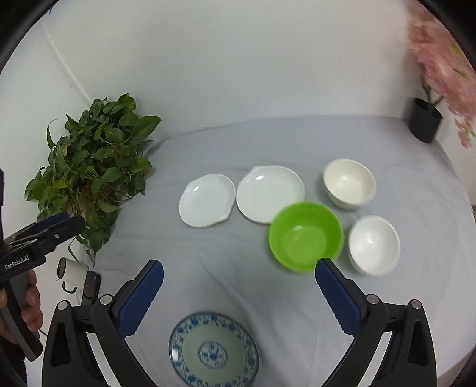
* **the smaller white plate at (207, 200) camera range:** 0.437 meters
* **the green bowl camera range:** 0.322 meters
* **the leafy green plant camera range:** 0.463 meters
